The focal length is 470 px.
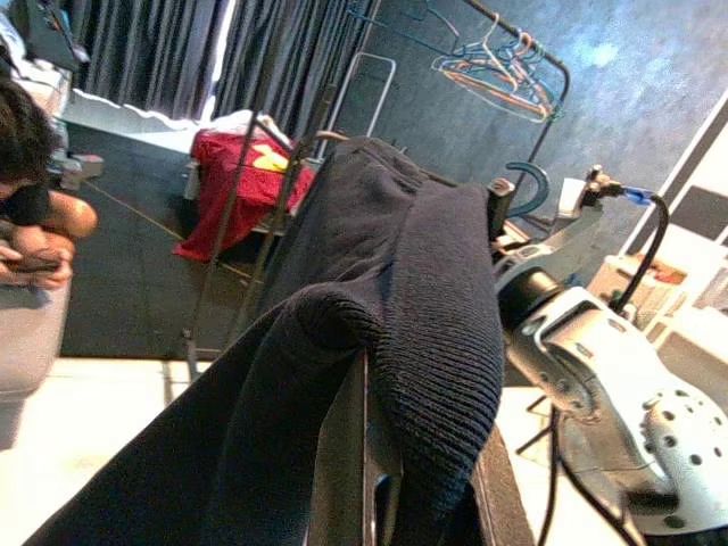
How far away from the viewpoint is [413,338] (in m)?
0.077

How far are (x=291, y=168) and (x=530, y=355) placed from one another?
772 mm

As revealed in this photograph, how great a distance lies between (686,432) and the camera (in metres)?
0.235

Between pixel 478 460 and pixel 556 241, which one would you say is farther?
pixel 556 241

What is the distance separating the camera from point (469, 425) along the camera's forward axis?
0.066 metres

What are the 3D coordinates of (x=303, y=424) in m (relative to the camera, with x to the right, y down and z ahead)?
(-0.014, 0.033, 0.100)

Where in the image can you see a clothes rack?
(507,26)

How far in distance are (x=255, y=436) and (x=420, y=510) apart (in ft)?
0.175

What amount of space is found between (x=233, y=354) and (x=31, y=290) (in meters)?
1.070

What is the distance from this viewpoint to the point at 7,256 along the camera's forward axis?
885mm

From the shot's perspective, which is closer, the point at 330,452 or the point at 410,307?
the point at 330,452

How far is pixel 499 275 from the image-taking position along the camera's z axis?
0.944ft

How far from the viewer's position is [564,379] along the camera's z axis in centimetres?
26.5

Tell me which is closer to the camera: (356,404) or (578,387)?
(356,404)

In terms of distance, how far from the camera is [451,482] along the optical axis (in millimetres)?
62

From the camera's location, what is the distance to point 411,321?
83 mm

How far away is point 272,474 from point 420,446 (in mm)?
56

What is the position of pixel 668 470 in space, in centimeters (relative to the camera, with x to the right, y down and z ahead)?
(15.5, 10.3, 23.6)
